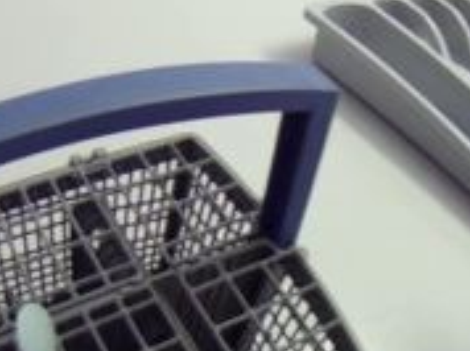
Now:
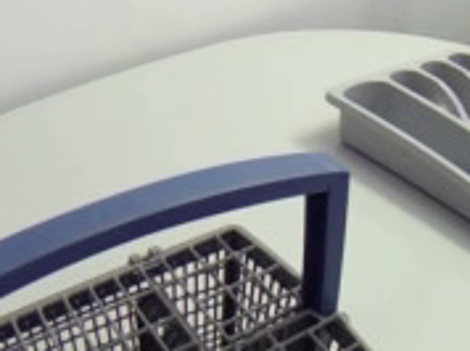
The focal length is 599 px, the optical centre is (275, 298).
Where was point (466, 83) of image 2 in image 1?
[452, 21]
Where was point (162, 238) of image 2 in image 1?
[111, 141]
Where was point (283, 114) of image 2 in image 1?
[254, 25]
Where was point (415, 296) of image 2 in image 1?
[373, 235]
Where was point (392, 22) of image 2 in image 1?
out of view
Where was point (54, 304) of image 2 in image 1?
out of view
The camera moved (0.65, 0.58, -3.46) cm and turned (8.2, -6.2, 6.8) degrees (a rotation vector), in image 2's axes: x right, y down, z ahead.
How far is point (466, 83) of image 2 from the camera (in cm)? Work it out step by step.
Same point in image 1: (452, 21)
Lens distortion: too large to triangulate
Estimated depth ≈ 68.9 cm
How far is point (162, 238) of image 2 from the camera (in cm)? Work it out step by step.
Same point in image 1: (111, 141)
Lens distortion: too large to triangulate
Estimated depth ≈ 50.0 cm
